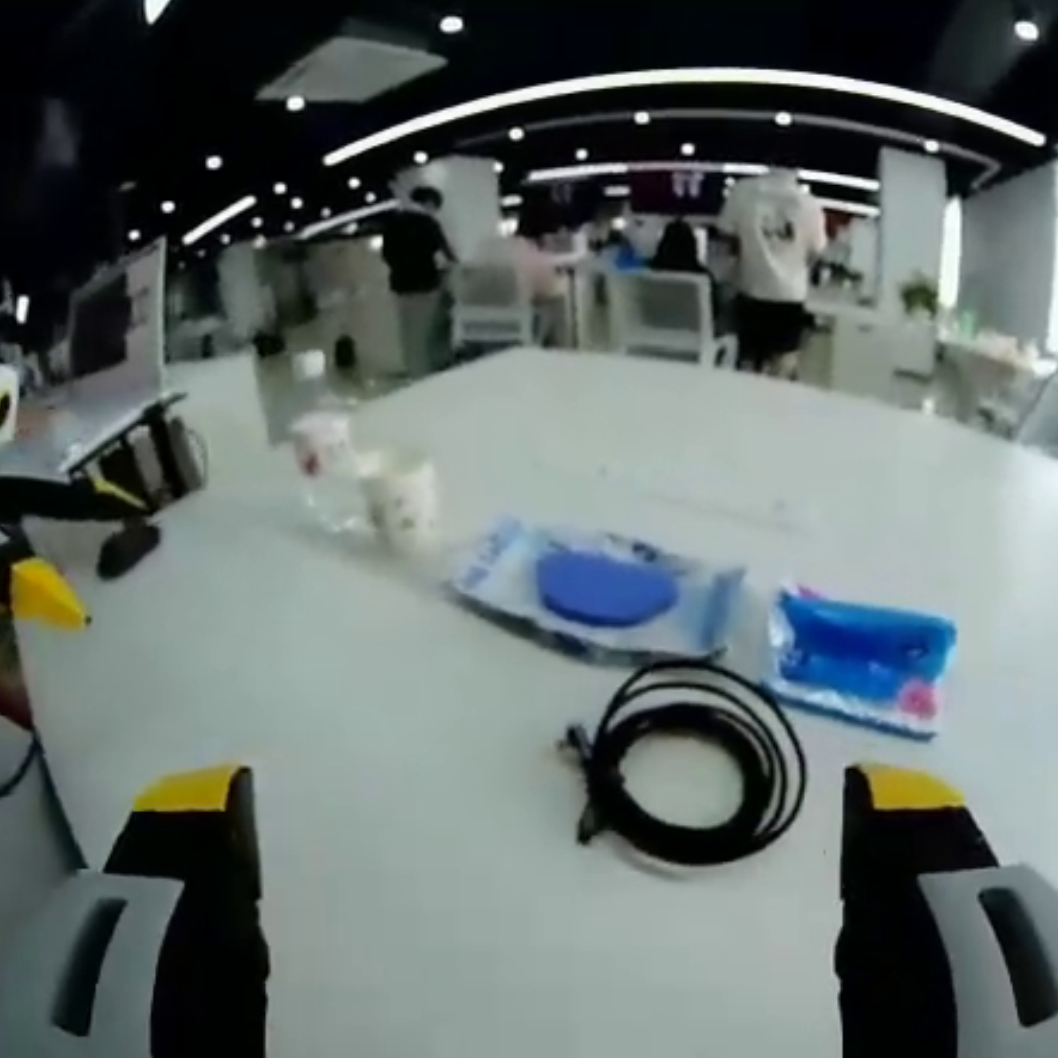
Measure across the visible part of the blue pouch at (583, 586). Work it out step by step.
Physical size: about 10.7 cm
Opposite edges: (534, 577), (674, 605)
Apparent size = sqrt((674 - 534)^2 + (605 - 577)^2) = 143 px
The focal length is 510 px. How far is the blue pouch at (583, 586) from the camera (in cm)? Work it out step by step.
Distance = focal length * physical size / apparent size = 510 * 10.7 / 143 = 38.2 cm
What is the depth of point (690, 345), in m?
2.17
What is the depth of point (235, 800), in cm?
7.8
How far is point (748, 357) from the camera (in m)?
2.38
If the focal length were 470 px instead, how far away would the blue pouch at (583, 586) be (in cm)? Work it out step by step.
Distance = focal length * physical size / apparent size = 470 * 10.7 / 143 = 35.2 cm
